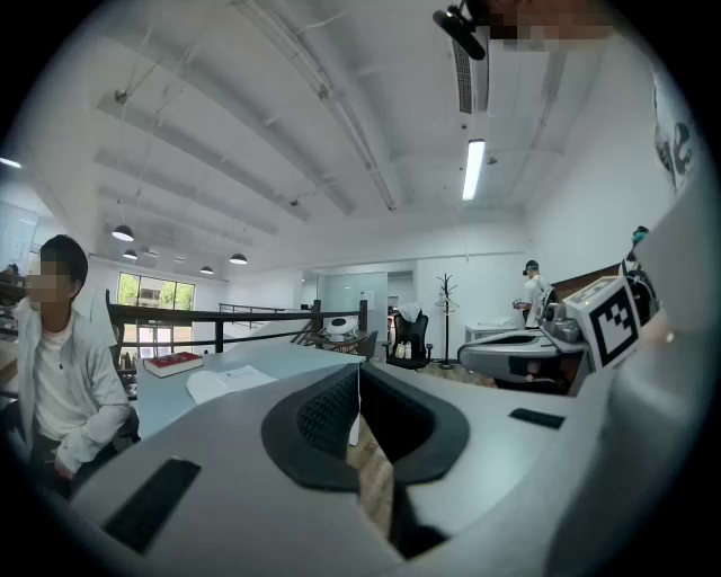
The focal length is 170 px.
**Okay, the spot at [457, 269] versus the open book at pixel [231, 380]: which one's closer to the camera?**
open book at pixel [231, 380]

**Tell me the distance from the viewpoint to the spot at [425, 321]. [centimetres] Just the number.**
237.3

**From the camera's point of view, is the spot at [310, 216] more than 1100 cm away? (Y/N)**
N

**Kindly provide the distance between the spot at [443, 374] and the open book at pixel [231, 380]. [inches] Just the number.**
118.9

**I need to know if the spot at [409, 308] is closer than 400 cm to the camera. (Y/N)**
Y

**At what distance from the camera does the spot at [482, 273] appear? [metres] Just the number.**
3.000

